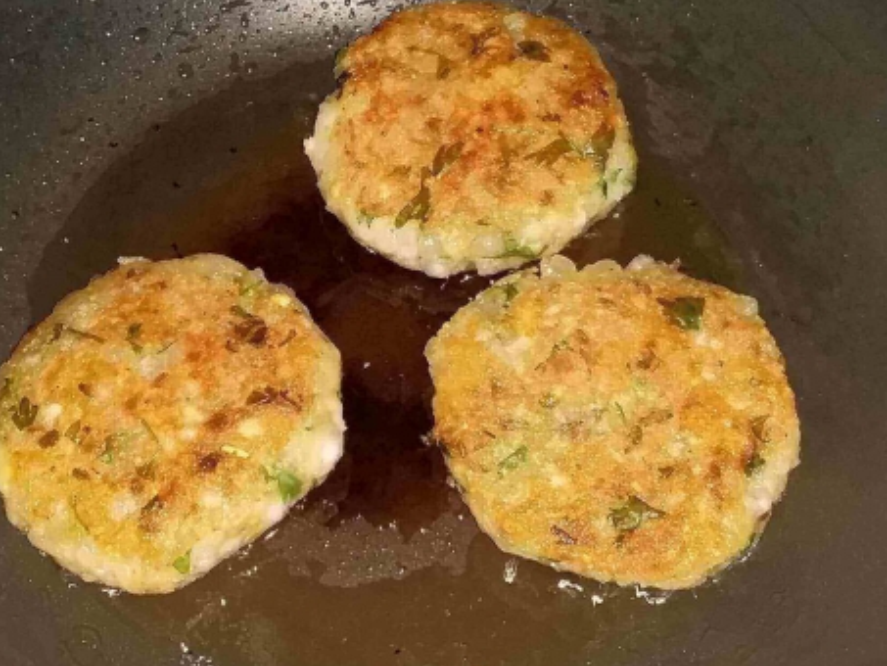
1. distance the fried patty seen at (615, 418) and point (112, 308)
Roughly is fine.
About 103 mm
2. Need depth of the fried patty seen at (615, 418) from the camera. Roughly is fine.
About 308 mm
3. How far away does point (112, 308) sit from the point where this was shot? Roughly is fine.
About 320 mm
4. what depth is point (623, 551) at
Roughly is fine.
About 298 mm
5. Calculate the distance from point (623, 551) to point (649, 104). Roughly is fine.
About 106 mm
